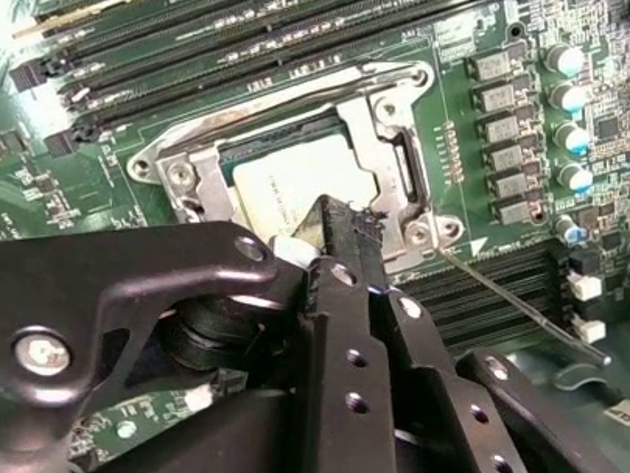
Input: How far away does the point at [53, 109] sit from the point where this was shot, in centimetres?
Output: ~18.7 cm
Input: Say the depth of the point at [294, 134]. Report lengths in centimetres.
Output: ~19.9 cm
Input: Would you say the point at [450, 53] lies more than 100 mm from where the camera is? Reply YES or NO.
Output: YES
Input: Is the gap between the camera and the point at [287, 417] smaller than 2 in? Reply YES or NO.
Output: NO
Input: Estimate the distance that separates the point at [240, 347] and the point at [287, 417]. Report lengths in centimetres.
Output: ~3.1 cm
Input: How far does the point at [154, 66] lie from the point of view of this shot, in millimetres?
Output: ~187 mm
